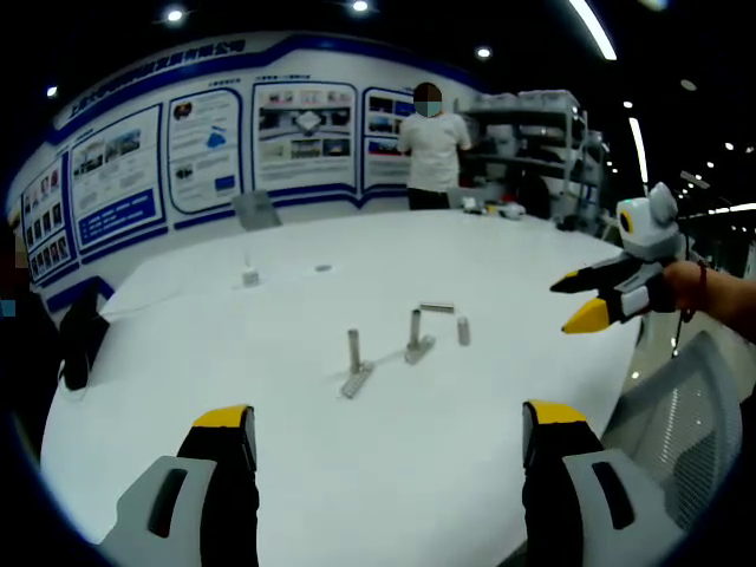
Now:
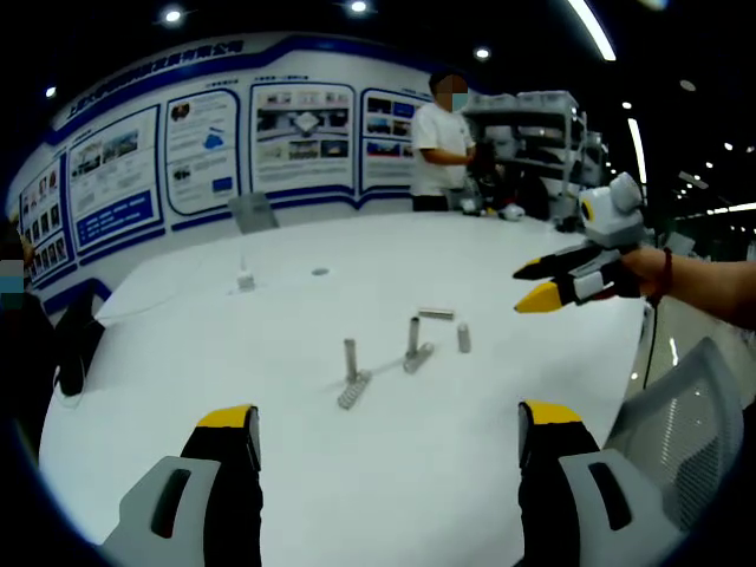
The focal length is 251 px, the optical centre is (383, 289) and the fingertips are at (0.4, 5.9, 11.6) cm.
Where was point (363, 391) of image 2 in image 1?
[366, 381]
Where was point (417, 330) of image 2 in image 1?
[418, 322]
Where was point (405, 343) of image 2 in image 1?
[407, 334]
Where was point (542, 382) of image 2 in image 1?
[540, 375]
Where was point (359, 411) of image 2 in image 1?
[362, 401]
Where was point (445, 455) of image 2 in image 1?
[446, 443]
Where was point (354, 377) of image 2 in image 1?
[358, 367]
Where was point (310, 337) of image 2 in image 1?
[313, 330]
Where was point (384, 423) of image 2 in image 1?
[386, 412]
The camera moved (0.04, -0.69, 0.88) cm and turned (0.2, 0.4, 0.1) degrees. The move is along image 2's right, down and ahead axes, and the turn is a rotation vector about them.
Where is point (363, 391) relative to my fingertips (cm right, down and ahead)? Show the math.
Match in image 1: (366, 381)
Lens distortion: small
With the camera's turn undone = (366, 381) rotated by (-0.2, -0.4, -0.1) degrees = (364, 382)
Disparity in y = 382 − 391 = -9 px, too small to triangulate
Depth by eye ≈ 26.7 cm
Right of the camera ≈ -2.3 cm
Down from the camera ≈ 11.6 cm
Offset = (right, down, depth) − fingertips = (-2.3, 11.6, 26.7) − (0.4, 5.9, 11.6) = (-2.7, 5.7, 15.1) cm
Would the fingertips close on that exact spot? no
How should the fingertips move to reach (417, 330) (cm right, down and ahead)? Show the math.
Match in image 1: (418, 322)
Lens distortion: small
With the camera's turn undone = (418, 322) rotated by (-0.2, -0.4, -0.1) degrees = (416, 323)
Disparity in y = 323 − 330 = -7 px, too small to triangulate
Depth by eye ≈ 29.8 cm
Right of the camera = (x − centre x) × depth ÷ focal length = (417 − 383) × 29.8 ÷ 251 = 4.0 cm
Down from the camera = (y − centre y) × depth ÷ focal length = (330 − 289) × 29.8 ÷ 251 = 4.9 cm
Offset = (right, down, depth) − fingertips = (4.0, 4.9, 29.8) − (0.4, 5.9, 11.6) = (3.6, -1.0, 18.2) cm
Would the fingertips close on that exact spot? no
